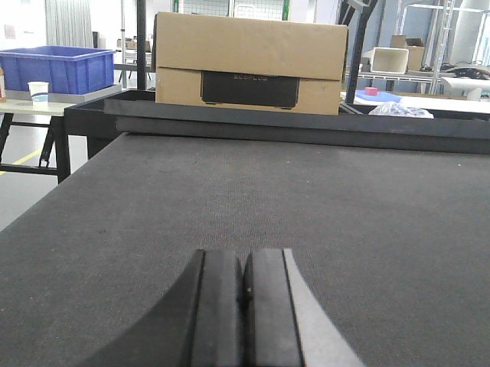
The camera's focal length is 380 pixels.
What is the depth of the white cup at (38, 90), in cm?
130.5
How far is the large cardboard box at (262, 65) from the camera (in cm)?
92.1
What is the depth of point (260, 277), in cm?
9.7
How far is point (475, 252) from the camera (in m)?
0.471
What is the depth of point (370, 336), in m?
0.321
